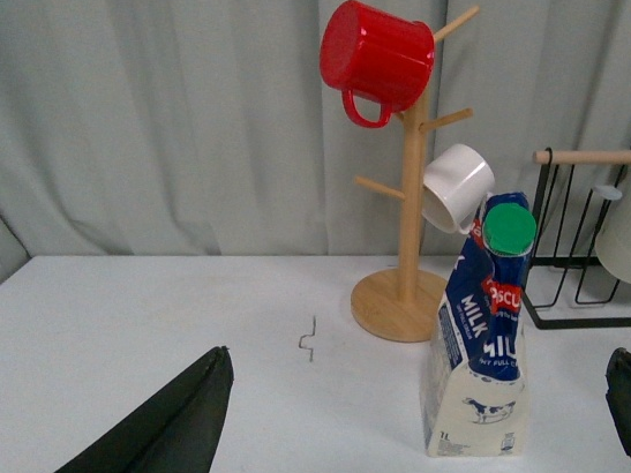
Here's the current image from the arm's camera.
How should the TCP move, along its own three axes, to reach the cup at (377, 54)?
0.1 in left / 1.1 in up / 11.5 in forward
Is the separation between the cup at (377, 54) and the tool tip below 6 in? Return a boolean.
False
